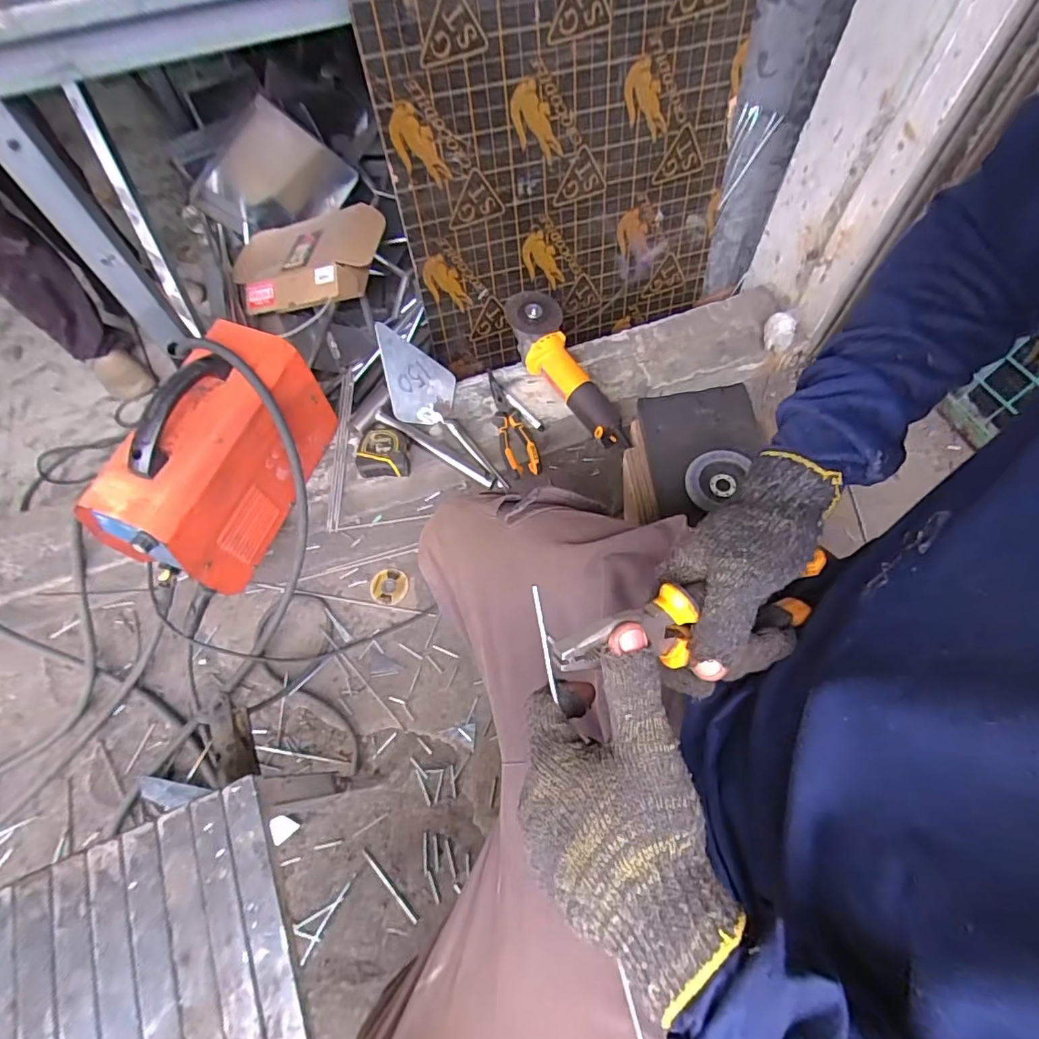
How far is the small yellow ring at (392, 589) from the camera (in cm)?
89.4
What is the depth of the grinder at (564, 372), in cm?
90.1
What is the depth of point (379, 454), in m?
0.842
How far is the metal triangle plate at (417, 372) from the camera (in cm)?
89.4
